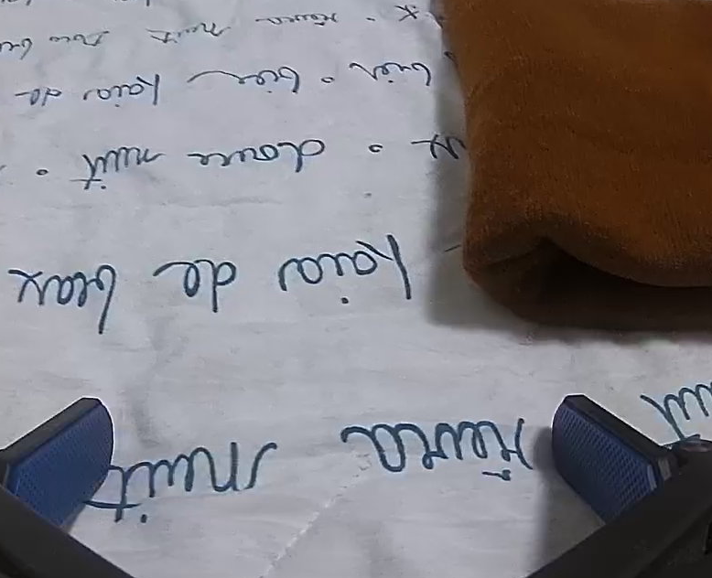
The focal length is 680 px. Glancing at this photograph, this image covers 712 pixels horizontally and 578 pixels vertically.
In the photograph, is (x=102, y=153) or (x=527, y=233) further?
(x=102, y=153)

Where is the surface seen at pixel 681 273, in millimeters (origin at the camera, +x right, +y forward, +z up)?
(84, 163, 3)

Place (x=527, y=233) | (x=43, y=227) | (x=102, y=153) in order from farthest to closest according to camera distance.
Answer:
1. (x=102, y=153)
2. (x=43, y=227)
3. (x=527, y=233)

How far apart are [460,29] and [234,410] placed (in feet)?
0.620

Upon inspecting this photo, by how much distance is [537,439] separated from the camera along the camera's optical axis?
154mm

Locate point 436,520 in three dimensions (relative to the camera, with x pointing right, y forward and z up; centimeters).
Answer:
(1.7, 13.8, -4.9)

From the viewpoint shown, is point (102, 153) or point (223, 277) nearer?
point (223, 277)

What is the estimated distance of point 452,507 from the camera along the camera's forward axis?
14.1 cm

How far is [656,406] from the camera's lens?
0.160m

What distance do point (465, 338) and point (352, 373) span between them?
3.1 cm

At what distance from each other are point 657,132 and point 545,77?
0.132ft

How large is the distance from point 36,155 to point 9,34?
150 mm

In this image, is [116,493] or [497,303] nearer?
[116,493]

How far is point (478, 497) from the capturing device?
0.142m

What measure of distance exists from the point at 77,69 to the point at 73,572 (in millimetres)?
292

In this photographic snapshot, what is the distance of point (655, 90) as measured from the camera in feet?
0.669

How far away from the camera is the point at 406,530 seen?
136mm

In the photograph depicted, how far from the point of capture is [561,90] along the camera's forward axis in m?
0.202

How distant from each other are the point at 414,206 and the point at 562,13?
0.359ft

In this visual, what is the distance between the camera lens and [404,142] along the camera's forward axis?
0.248 m

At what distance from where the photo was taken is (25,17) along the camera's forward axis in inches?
13.73

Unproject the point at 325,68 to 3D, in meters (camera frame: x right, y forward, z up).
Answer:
(-0.014, 0.298, 0.100)

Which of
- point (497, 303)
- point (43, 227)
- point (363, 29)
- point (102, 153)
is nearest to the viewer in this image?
point (497, 303)
